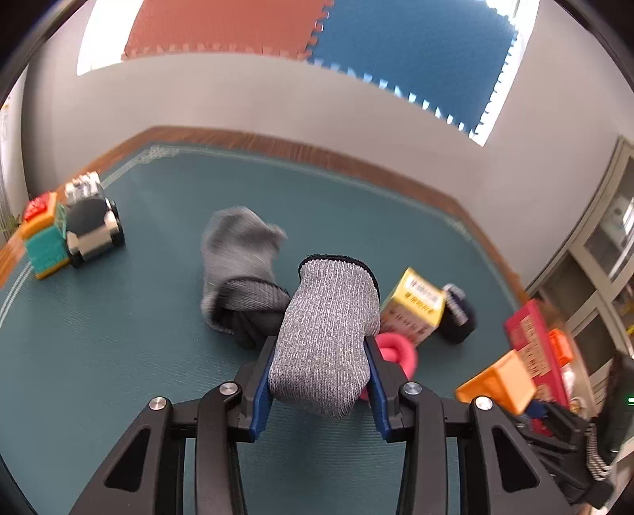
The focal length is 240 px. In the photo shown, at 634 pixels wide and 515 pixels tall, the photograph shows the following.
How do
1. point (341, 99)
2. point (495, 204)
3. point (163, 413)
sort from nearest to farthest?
point (163, 413) < point (341, 99) < point (495, 204)

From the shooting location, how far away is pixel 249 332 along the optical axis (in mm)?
150

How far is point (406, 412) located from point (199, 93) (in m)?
0.74

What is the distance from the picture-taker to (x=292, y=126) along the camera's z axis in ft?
1.81

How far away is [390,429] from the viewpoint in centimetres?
6.3

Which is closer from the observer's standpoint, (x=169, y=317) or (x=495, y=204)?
(x=169, y=317)

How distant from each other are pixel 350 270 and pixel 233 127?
61.6 centimetres

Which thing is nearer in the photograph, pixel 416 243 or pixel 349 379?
pixel 349 379

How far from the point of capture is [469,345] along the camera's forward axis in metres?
0.24

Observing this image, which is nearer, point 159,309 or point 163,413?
point 163,413

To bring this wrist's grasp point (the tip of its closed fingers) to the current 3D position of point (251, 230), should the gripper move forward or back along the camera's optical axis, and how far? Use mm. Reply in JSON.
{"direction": "forward", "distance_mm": 27}

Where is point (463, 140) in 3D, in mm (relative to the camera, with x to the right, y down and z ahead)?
(443, -428, 571)

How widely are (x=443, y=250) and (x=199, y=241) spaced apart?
372mm

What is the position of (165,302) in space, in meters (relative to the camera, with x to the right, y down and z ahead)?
(-0.126, 0.019, 0.171)

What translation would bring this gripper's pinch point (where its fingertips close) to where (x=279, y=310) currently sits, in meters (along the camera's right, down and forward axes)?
(-0.025, -0.015, 0.020)

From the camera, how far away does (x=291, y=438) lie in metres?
0.13

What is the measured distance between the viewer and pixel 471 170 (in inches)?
25.30

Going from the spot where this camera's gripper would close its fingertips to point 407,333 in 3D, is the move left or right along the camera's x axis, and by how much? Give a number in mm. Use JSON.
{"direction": "right", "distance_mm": 72}

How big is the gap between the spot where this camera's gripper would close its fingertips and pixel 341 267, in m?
0.04

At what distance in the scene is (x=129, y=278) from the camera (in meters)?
0.17

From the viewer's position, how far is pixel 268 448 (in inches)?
4.90

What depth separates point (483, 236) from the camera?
0.54 m

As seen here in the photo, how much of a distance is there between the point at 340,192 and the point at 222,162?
0.718ft

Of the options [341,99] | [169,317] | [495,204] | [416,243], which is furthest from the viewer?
[495,204]

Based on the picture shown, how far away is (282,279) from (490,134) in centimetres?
81.2

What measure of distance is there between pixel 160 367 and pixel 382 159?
0.71 m

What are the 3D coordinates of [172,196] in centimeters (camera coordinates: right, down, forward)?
(-19.5, -10.8, 26.6)
